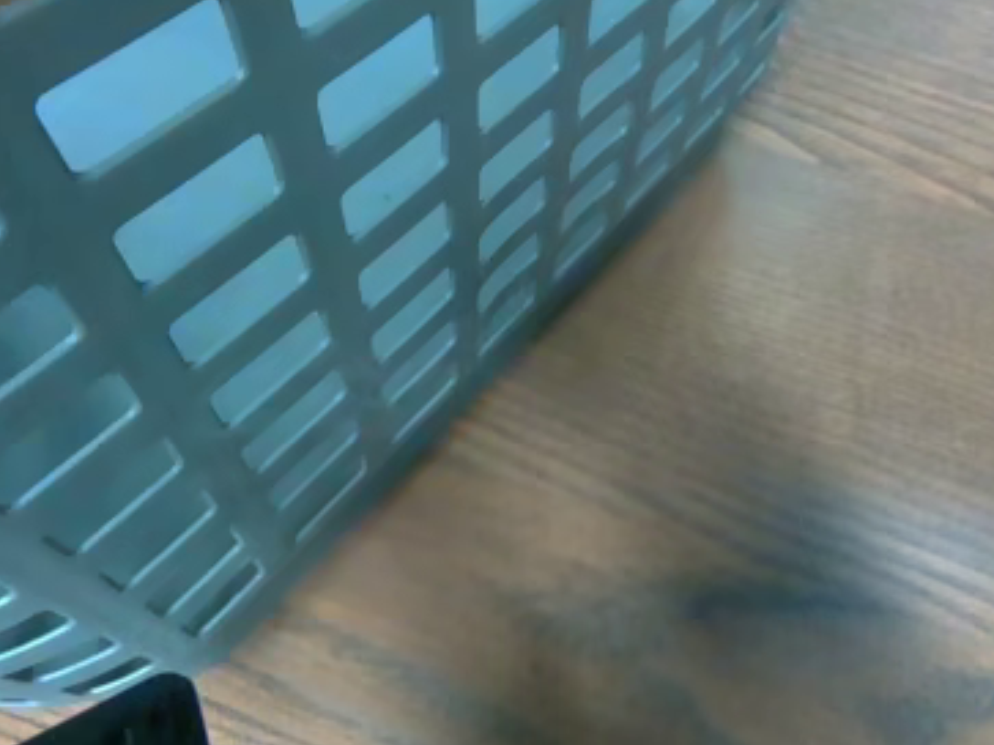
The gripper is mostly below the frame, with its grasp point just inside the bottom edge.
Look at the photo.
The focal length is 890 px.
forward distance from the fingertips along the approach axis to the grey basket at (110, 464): 0.054 m.
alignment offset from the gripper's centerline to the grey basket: Left by 0.083 m; up by 0.002 m.
